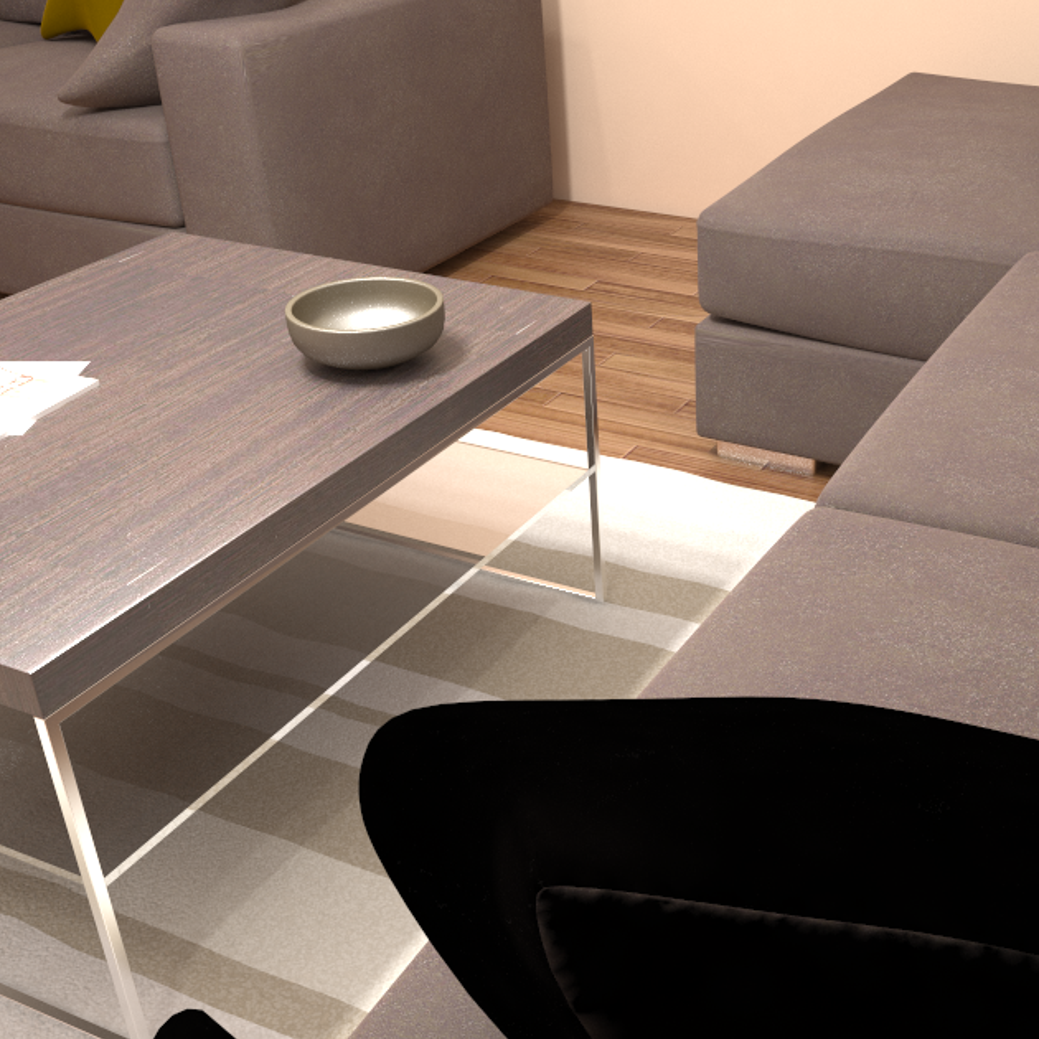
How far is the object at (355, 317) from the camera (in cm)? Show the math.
Edges: (288, 330), (445, 317)
True size ≈ 22.4 cm
Size in pixels = √((445 − 288)² + (330 − 317)²) = 158 px
Focal length ≈ 1460 px
Depth = focal length × true size / size in pixels = 1460 × 22.4 / 158 = 207.0 cm
